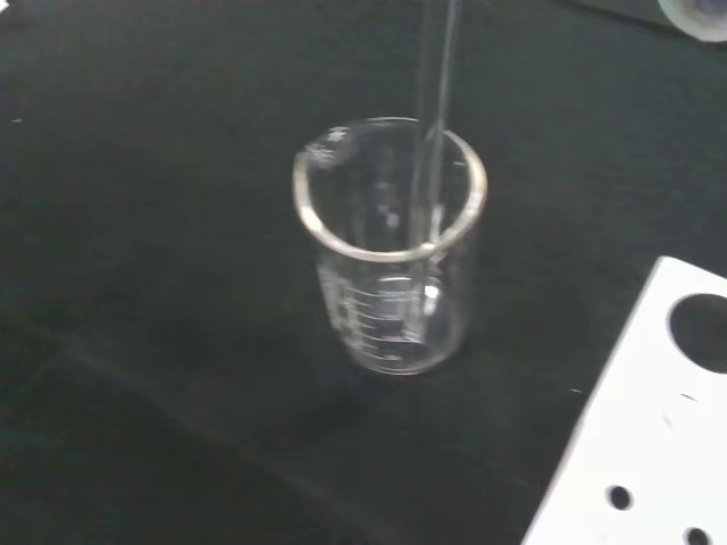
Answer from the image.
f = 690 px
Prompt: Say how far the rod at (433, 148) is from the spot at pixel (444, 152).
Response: 0.5 centimetres

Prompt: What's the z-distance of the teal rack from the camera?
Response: Can't see any teal rack

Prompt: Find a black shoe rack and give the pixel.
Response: Not visible

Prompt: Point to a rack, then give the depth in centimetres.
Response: (636, 433), 29.3 centimetres

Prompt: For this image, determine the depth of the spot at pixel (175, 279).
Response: 35.5 centimetres

